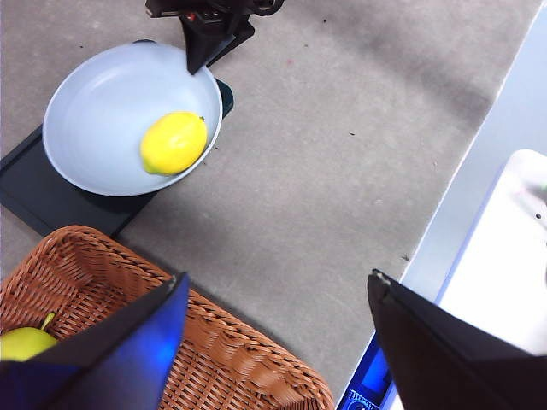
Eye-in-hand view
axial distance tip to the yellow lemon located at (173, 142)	0.289 m
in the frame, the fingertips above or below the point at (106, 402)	above
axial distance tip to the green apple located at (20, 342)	0.136 m
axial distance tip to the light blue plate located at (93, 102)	0.378 m
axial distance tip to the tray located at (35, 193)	0.296 m
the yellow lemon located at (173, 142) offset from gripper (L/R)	0.111 m to the left
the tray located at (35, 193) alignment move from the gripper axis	0.272 m to the left and 0.067 m down
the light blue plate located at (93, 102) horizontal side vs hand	left
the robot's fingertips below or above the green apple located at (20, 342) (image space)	above
